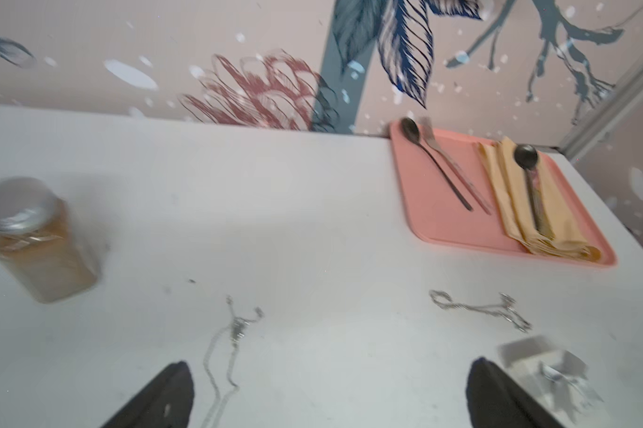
[INFO] the tray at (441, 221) left-right relation to gripper: right
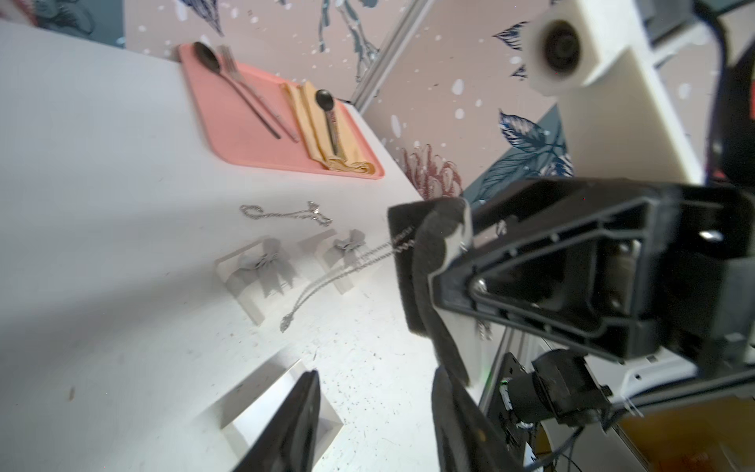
[INFO] the pink tray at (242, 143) left-right relation to gripper: left
